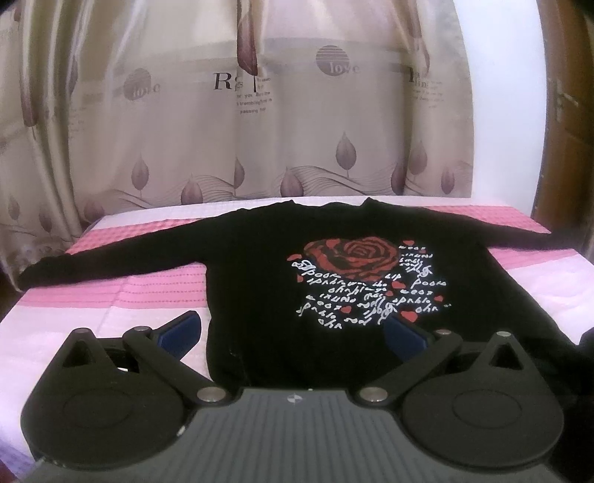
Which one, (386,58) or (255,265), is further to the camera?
(386,58)

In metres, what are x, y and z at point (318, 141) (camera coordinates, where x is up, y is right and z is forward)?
(0.268, 0.060, 0.640)

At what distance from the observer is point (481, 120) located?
0.64 metres

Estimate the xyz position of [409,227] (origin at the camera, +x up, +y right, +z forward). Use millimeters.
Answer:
(42, 200, 454)

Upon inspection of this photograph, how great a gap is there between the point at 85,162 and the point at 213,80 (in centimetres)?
38.0

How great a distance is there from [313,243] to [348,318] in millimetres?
163

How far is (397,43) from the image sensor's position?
0.52m

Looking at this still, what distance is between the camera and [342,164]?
0.68 meters

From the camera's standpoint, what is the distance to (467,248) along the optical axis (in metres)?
0.39

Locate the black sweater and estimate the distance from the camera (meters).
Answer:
[334,268], 0.371 meters

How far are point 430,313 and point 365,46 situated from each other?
61.9cm

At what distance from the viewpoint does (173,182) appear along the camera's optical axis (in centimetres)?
63.9

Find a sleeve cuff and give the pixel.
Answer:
[33,275]

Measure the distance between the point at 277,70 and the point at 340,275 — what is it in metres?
0.49

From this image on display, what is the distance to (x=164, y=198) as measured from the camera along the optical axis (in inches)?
25.79

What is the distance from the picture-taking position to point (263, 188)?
0.67 metres

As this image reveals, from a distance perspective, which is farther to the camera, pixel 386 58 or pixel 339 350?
pixel 386 58

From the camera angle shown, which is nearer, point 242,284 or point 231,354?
point 231,354

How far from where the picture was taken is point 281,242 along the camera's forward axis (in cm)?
43.0
